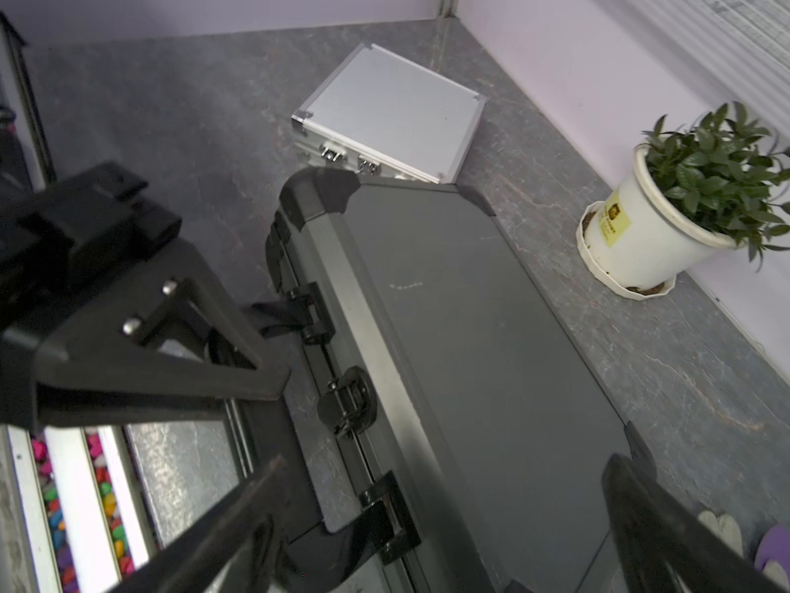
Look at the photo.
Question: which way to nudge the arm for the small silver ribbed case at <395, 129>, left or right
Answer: Left.

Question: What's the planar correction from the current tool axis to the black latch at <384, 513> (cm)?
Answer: 3.3 cm left, 8.9 cm down.

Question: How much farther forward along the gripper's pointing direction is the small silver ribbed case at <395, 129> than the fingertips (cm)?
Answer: 40.7 cm.

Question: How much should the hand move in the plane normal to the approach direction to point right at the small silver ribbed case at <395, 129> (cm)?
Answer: 6.9 cm left, 6.8 cm up.

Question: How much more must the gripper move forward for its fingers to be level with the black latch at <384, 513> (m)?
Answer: 0.044 m.

